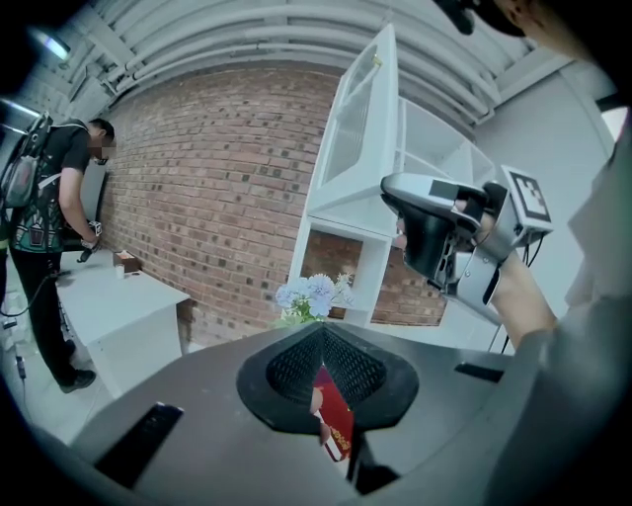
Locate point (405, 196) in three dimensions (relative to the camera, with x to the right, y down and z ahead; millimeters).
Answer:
(90, -57, 135)

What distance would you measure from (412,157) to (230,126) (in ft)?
3.241

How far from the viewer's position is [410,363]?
53mm

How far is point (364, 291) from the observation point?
54.2cm

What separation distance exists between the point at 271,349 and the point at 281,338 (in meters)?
0.013

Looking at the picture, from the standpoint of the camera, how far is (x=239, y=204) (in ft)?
2.305

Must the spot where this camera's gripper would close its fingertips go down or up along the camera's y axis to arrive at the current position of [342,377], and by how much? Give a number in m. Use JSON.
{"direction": "down", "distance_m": 0.030}

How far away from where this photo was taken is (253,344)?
0.239 ft

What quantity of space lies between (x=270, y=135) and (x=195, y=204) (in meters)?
0.570

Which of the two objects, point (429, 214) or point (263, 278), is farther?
point (263, 278)

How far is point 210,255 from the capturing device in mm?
709

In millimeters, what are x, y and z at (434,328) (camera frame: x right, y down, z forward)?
(740, 489, 737)

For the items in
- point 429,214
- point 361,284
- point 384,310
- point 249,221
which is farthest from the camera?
point 384,310

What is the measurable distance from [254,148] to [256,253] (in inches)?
22.69

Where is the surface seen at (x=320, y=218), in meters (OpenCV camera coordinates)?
(0.008, -0.097, 0.438)

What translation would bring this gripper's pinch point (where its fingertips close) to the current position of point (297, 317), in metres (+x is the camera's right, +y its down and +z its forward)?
(-0.048, 0.078, 0.170)

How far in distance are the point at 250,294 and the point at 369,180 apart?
30.38 inches

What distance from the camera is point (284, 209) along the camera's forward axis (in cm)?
72.0

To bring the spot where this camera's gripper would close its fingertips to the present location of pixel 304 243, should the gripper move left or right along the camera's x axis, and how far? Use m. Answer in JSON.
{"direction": "left", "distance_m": 0.047}

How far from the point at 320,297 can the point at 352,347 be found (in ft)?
0.697

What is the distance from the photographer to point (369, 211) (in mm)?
419

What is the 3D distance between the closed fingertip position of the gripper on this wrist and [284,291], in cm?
18.3

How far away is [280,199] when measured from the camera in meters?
0.715

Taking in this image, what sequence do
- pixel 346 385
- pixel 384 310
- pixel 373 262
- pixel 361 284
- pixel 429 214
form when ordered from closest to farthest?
pixel 346 385 → pixel 429 214 → pixel 373 262 → pixel 361 284 → pixel 384 310

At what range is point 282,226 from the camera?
2.378ft

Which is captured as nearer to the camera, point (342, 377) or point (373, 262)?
point (342, 377)

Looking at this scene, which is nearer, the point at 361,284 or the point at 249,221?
the point at 361,284
